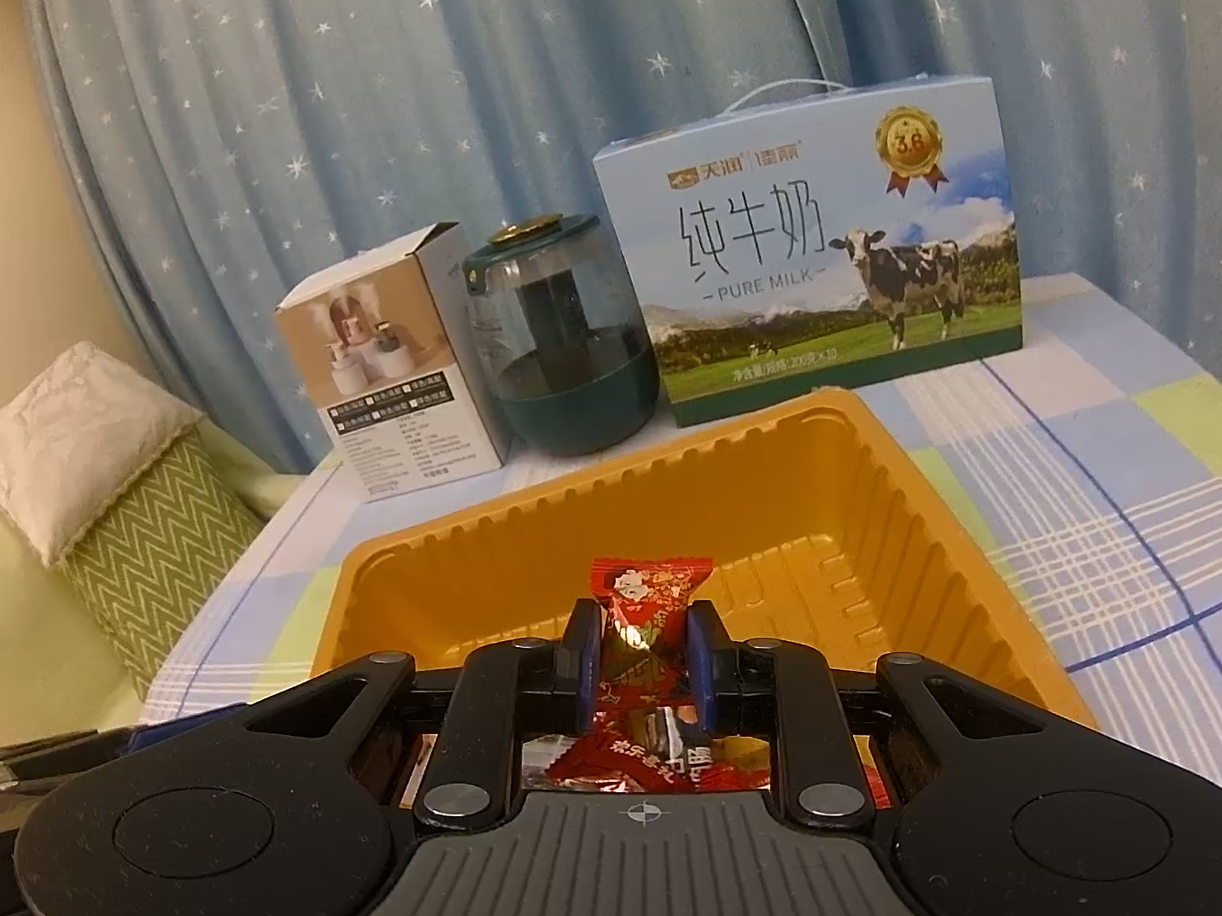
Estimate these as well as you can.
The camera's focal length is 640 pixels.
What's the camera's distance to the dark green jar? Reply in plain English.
Roughly 42.9 cm.
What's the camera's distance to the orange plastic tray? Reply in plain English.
Roughly 30.5 cm.
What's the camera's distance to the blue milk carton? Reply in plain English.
Roughly 38.5 cm.
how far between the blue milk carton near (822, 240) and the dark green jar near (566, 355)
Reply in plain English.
Estimated: 18.8 cm.
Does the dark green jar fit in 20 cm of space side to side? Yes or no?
Yes
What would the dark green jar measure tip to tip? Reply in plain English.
16.9 cm or so.
